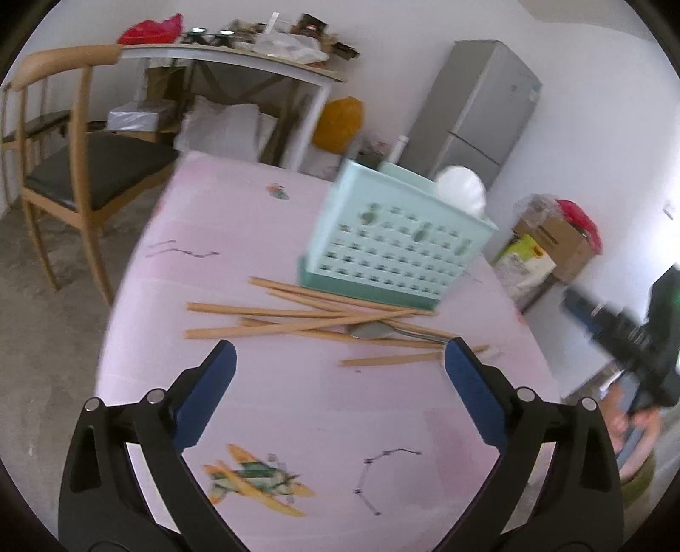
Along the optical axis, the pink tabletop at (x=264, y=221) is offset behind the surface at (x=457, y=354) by twenty-five centimetres.
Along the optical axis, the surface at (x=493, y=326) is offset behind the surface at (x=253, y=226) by five centimetres.
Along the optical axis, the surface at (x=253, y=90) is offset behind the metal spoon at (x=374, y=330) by one hundred sixteen centimetres.
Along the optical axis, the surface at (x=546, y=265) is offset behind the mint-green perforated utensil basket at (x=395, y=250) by seventy-eight centimetres.
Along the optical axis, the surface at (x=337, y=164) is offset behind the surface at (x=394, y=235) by one hundred forty-seven centimetres.
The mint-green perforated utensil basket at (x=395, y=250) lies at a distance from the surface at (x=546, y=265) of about one hundred twenty-eight centimetres.
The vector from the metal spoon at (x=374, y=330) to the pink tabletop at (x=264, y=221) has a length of twenty-one centimetres.
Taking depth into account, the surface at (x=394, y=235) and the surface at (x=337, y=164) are one hundred sixty-three centimetres apart.
